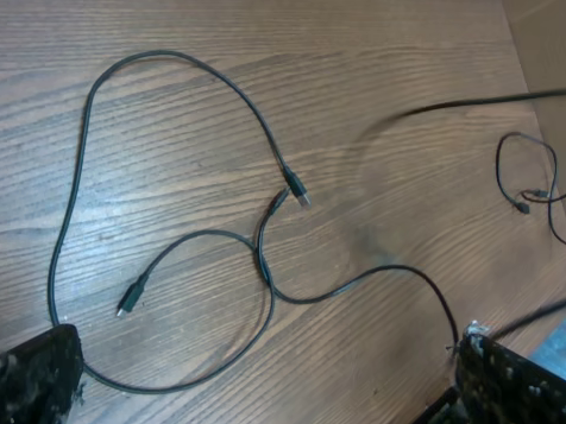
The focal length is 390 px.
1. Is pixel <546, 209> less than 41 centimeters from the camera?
Nope.
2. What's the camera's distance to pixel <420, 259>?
The camera is 55 centimeters from pixel <420, 259>.
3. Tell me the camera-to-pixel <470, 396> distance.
I'd estimate 9 centimeters.
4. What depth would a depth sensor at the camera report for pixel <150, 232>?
Approximately 35 centimeters.
